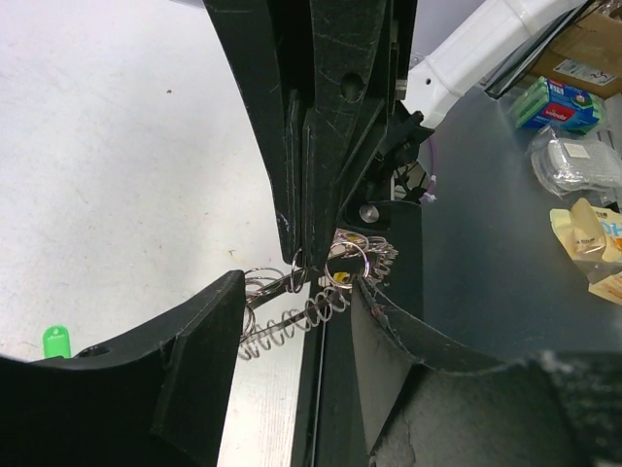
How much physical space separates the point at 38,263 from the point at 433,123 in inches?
19.03

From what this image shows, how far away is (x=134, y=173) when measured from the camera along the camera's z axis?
49.2cm

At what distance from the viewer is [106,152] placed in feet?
1.62

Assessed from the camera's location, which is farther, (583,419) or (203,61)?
(203,61)

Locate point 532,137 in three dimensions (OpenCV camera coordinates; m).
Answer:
(0.426, -0.191, 0.723)

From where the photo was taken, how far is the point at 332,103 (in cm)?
12.3

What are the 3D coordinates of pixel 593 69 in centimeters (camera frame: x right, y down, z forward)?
(58.0, -34.3, 77.0)

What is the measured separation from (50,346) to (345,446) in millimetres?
334

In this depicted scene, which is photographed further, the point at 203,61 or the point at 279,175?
the point at 203,61

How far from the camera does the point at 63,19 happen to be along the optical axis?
55.6 cm

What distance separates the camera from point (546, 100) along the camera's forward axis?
25.93 inches

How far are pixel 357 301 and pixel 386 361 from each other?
0.05m

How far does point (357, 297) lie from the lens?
0.12 meters

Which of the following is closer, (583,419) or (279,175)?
(583,419)

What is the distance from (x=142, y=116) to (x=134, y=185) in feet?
0.36

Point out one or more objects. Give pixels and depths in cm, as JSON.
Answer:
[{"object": "cardboard box", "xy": [586, 47], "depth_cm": 70.8}]

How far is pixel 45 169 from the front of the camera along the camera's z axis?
1.521ft

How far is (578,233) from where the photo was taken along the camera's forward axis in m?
0.63
